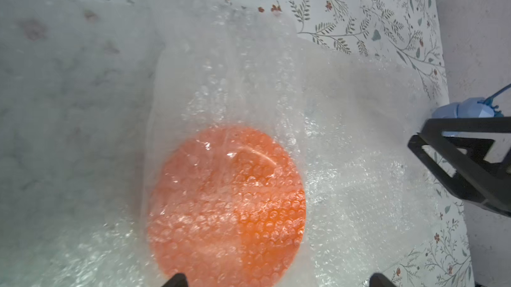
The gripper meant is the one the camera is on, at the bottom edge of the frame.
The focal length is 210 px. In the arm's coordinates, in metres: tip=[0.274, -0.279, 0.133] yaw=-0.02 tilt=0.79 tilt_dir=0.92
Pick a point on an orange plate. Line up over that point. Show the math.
Orange plate: at (226, 216)
Spot straight below the gripper: (220, 241)
Error right in the image ≈ 0.005 m
Error up in the image ≈ 0.021 m
Image right, in the arm's axes = (cos(yaw), sin(yaw)) = (cos(-0.02), sin(-0.02)) = (1.000, -0.020)
Image up, in the arm's axes = (-sin(yaw), cos(yaw)) = (0.020, 1.000)
Move = error right × image right + error up × image up = 0.005 × (1.000, -0.020) + 0.021 × (0.020, 1.000) = (0.005, 0.021) m
Goal = tip + move = (0.274, -0.279) + (0.005, 0.021) = (0.279, -0.258) m
Distance to move = √(0.005² + 0.021²) = 0.022 m
Lined up before the move (within 0.02 m)? 0.022 ≥ 0.02, so no
